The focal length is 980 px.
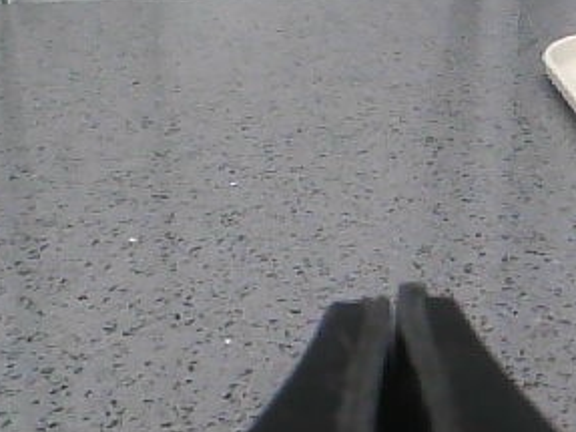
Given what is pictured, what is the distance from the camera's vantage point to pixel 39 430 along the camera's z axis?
0.249 m

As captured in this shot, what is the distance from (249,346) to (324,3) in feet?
1.134

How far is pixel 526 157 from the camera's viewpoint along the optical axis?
1.194ft

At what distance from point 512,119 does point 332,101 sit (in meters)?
0.081

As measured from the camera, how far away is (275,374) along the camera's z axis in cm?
25.9

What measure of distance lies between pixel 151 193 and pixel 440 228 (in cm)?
10.7

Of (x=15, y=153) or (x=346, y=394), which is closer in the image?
(x=346, y=394)

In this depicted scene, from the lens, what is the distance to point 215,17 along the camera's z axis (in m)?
0.561

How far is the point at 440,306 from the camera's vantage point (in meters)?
0.118

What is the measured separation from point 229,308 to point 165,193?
0.083m

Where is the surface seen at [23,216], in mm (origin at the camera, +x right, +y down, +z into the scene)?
(-91, -1, 353)

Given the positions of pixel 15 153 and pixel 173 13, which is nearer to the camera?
pixel 15 153

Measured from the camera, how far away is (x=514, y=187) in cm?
34.3

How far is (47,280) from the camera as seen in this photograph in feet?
1.026

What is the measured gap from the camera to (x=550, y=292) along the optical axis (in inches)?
11.08

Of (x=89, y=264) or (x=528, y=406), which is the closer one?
(x=528, y=406)

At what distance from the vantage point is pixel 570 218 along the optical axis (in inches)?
12.61

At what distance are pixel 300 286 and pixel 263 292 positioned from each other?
0.43 inches

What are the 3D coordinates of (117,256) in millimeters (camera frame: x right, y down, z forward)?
(-54, 12, 322)

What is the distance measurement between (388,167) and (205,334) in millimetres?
117

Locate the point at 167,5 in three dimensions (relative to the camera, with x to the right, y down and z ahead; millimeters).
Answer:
(-71, -125, 589)

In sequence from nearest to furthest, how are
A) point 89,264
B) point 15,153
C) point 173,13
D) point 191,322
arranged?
1. point 191,322
2. point 89,264
3. point 15,153
4. point 173,13

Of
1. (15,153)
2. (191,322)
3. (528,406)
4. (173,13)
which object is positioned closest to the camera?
(528,406)
